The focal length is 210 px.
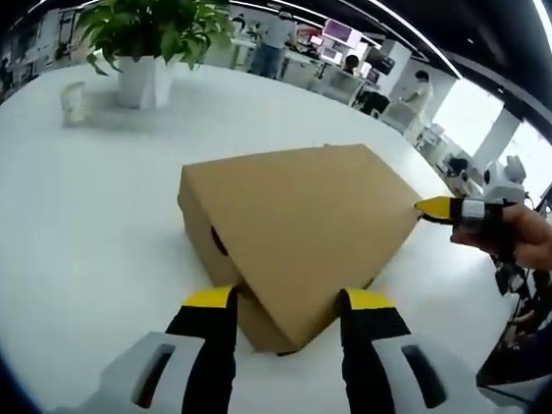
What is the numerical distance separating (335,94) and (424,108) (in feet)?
5.13

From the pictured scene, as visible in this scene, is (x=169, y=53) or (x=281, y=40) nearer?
(x=169, y=53)

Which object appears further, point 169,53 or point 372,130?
point 372,130

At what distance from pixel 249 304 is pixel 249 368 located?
8.8cm

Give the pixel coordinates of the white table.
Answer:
(70,220)

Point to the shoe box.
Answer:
(300,232)

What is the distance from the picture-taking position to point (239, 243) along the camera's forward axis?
0.402 feet

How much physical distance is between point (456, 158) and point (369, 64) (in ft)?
9.09

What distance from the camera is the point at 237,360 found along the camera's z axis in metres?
0.14

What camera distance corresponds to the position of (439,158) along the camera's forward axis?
3.61 m

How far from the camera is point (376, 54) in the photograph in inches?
103.45

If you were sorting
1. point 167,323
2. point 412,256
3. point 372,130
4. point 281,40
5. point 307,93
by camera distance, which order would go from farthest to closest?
point 281,40
point 307,93
point 372,130
point 412,256
point 167,323

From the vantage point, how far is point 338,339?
182 mm

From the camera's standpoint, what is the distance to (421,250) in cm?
32.7

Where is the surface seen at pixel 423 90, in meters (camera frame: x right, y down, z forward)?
(2.281, -1.807, 2.256)

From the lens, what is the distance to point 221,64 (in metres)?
2.36

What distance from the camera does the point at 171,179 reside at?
261mm

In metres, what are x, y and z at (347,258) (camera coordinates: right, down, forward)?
(0.050, 0.037, 0.138)

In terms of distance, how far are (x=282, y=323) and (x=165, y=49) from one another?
37.3cm
